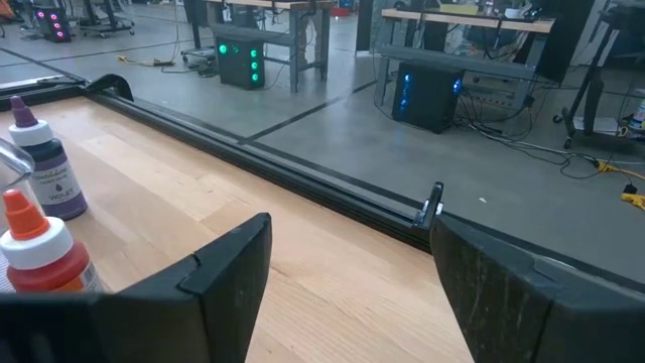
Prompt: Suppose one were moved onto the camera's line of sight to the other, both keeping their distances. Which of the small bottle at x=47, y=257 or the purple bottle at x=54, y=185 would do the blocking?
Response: The small bottle.

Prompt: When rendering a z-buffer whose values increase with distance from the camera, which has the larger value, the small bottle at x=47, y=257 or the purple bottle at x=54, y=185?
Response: The purple bottle.

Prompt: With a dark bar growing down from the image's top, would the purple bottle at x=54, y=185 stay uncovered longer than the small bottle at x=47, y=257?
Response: No.

